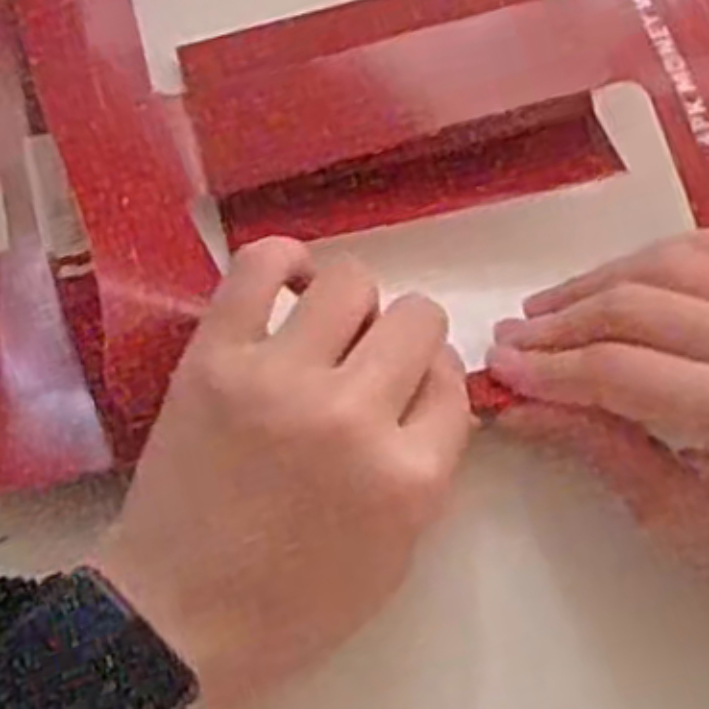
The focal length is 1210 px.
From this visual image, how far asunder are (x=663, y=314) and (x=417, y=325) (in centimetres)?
6.3

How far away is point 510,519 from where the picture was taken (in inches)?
13.71

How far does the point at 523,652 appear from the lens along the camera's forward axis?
1.151 feet

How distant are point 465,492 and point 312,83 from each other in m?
0.146

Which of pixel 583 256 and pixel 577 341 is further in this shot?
pixel 583 256

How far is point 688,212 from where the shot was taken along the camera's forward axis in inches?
14.51

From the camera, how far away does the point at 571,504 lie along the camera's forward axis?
0.352m

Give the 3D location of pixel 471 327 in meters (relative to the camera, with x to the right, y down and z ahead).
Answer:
(0.034, -0.008, 0.363)

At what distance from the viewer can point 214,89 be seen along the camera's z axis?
0.394m

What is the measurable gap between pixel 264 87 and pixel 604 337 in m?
0.144

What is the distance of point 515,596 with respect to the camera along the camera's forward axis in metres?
0.350

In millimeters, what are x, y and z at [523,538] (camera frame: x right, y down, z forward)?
(45, 50, 350)

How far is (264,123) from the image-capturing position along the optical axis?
0.391 meters

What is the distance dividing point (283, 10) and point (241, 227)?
9.0 cm

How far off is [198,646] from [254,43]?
8.03 inches

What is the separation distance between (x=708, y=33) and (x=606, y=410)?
0.133m

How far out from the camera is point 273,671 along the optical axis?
0.319 metres

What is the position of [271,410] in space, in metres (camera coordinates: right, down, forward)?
(-0.020, 0.013, 0.290)

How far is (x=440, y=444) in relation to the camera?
0.301 m
